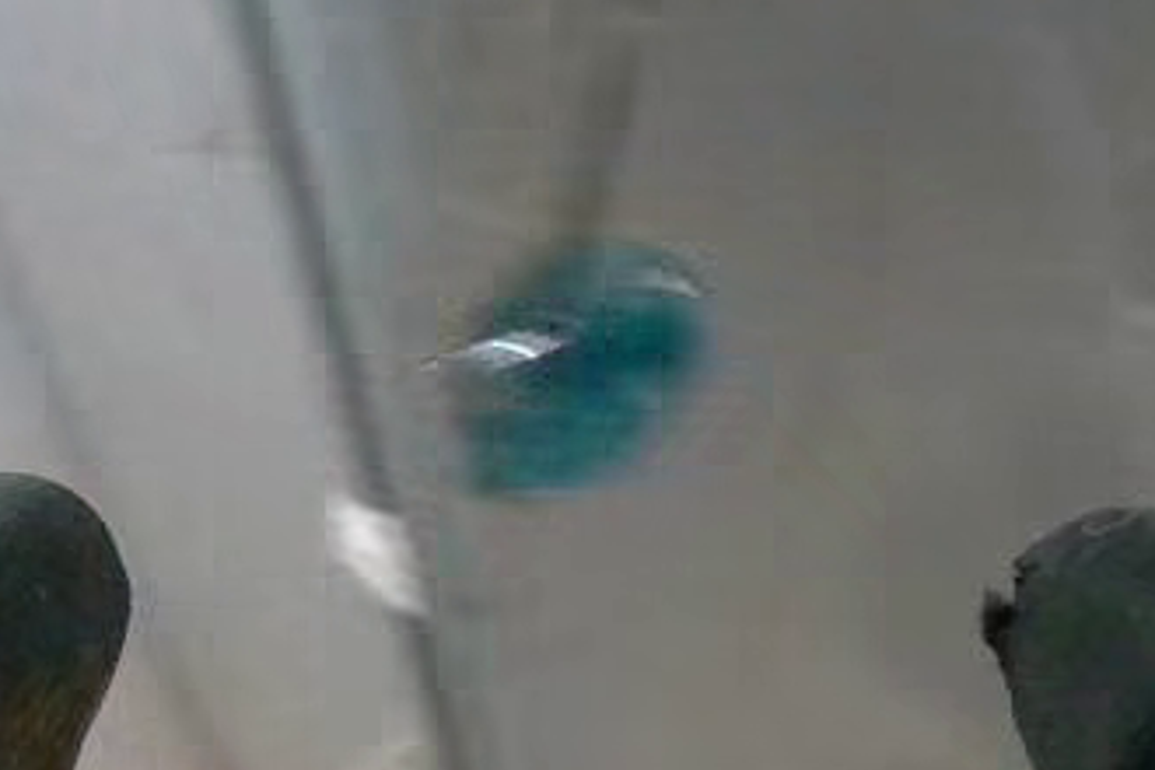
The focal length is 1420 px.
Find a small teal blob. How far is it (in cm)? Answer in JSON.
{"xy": [579, 327], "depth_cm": 34.8}
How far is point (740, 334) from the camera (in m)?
0.38
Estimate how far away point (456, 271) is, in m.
0.33
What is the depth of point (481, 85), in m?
0.31
